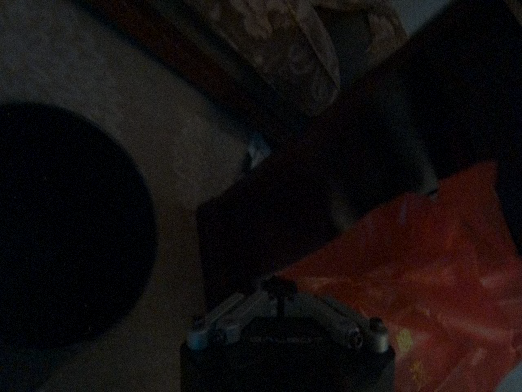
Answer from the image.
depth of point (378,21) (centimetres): 113
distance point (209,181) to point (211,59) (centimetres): 31
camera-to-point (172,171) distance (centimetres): 78
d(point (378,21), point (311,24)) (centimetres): 45
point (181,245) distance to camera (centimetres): 72
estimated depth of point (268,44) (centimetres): 79
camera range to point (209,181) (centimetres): 90
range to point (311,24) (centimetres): 86
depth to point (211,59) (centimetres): 88
